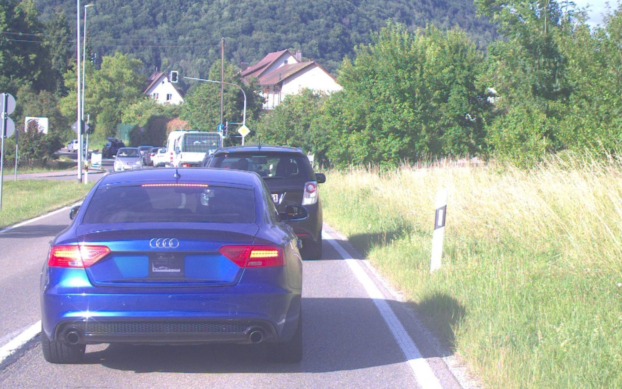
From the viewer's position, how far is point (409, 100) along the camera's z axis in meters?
57.1

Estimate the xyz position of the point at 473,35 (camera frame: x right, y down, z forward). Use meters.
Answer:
(8.12, -7.90, 71.00)

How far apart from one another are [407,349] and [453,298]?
2172mm

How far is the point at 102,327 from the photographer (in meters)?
9.09

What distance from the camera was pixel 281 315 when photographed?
30.1 feet

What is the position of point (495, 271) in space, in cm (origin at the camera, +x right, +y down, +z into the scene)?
(196, 81, 1508)

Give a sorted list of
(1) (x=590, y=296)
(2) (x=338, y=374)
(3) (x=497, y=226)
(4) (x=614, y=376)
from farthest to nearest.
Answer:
(3) (x=497, y=226) → (1) (x=590, y=296) → (2) (x=338, y=374) → (4) (x=614, y=376)

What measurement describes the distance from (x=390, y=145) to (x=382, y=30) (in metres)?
5.08

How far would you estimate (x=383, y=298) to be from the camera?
48.5 ft

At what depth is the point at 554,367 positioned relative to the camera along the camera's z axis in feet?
29.8

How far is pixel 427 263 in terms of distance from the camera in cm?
1743

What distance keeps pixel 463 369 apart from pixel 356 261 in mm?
9651

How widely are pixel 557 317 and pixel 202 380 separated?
3.17m

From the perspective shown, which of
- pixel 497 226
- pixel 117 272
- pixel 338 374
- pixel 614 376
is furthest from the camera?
pixel 497 226

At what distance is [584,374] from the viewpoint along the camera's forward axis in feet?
28.7

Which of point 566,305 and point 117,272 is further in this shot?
point 566,305

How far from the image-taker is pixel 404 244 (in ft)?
66.7

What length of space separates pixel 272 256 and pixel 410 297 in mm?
6066

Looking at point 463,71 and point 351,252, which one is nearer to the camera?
point 351,252

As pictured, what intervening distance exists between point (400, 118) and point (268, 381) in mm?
47607

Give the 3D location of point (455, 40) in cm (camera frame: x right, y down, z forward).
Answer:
(725, -770, 7101)

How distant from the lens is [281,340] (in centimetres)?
927

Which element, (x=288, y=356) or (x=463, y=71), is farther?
(x=463, y=71)
